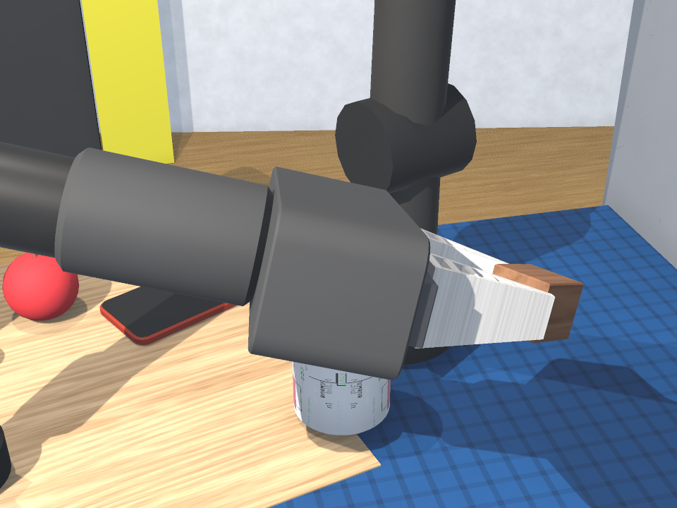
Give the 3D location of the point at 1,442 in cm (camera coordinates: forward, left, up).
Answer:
(62.7, 23.0, -12.9)

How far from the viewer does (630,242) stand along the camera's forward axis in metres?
0.928

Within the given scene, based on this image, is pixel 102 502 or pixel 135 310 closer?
pixel 102 502

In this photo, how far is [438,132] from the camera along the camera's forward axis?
672 millimetres

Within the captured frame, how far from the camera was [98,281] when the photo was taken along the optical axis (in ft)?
2.844

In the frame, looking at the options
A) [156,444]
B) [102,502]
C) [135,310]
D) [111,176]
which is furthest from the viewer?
[135,310]

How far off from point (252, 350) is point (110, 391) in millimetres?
443

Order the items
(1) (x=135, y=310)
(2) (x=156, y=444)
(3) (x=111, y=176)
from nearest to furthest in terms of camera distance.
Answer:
1. (3) (x=111, y=176)
2. (2) (x=156, y=444)
3. (1) (x=135, y=310)

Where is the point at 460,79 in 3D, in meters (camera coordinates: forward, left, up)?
(3.144, -0.419, 0.597)

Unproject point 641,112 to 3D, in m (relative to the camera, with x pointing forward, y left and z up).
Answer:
(0.911, -0.300, 0.140)

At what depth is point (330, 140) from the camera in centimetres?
314.6

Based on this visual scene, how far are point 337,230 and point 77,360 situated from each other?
510mm

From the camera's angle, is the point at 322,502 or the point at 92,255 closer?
the point at 92,255

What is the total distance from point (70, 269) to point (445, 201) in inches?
95.92

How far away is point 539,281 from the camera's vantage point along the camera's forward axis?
36.4cm

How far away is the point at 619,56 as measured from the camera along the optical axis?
3.114 m

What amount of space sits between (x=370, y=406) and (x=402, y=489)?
0.211 feet

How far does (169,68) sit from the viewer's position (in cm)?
310.5

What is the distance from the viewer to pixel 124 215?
33.6 centimetres

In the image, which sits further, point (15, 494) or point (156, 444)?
point (156, 444)

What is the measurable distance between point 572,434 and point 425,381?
121 mm

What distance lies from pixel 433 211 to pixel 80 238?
0.415 metres

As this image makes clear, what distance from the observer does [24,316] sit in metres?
0.792
